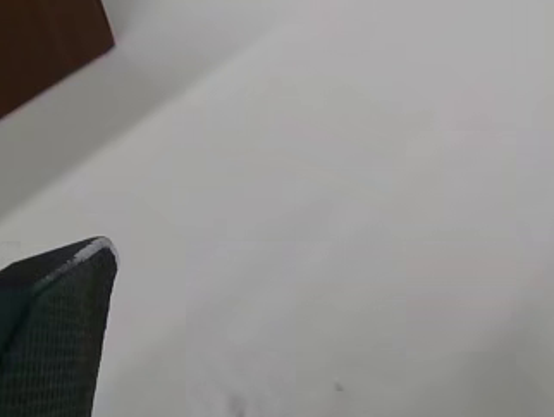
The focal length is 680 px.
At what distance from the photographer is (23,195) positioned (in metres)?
0.183

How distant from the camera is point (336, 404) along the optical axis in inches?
5.43

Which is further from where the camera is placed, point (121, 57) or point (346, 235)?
point (121, 57)

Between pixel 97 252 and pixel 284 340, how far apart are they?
6.5cm

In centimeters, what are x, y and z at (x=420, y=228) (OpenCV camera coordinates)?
(3.4, 0.5, 16.0)

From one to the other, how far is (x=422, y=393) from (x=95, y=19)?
0.143 m

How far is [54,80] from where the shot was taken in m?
0.206

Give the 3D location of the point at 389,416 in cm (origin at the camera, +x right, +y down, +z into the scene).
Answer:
(2.3, 4.2, 13.4)

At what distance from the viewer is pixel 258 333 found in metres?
0.149

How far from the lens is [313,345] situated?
14.6cm

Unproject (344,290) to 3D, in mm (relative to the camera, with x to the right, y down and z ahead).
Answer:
(15, 19, 153)

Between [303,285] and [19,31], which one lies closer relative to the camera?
[303,285]

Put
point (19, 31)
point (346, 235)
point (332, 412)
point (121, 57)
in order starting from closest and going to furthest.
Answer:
point (332, 412) → point (346, 235) → point (19, 31) → point (121, 57)

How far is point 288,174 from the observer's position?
0.177 m

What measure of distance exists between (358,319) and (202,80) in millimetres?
94

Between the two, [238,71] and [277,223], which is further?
[238,71]

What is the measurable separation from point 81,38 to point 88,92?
0.052 feet

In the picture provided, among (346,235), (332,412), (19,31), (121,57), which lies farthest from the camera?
(121,57)

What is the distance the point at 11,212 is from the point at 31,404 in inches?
4.79

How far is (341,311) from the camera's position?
5.92 inches

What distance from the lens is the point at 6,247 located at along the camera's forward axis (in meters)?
0.173

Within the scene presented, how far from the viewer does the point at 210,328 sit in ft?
0.496

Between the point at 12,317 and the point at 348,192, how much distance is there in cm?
11.2
